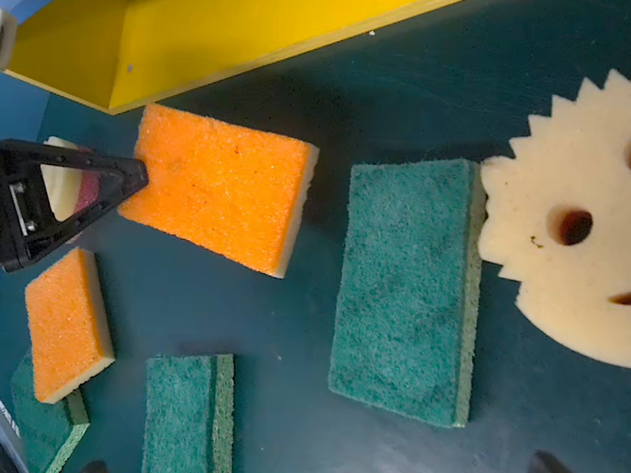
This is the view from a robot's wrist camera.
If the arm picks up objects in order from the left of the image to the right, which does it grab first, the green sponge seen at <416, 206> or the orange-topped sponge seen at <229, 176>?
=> the orange-topped sponge
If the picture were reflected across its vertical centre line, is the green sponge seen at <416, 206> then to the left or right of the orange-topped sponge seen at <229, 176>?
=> left
